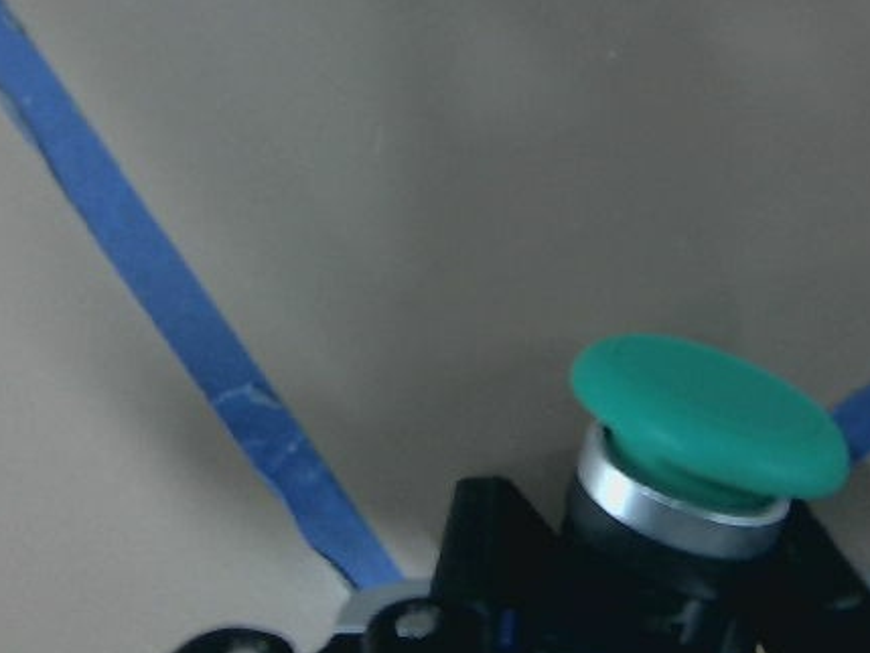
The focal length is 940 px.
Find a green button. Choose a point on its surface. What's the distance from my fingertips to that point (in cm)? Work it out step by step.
Where the fingertips would meet: at (619, 531), depth ≈ 16.0 cm
Green button: at (714, 432), depth ≈ 12.3 cm
Forward = object depth - fingertip depth = 12.3 - 16.0 = -3.7 cm
Right of the fingertips ≈ 1.0 cm
Down from the fingertips ≈ -2.6 cm
Straight-line distance = √(forward² + right² + down²) = √((-3.7)² + 1.0² + (-2.6)²) = 4.6 cm
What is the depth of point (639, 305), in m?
0.15
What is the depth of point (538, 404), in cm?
15.1
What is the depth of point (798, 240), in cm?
14.7
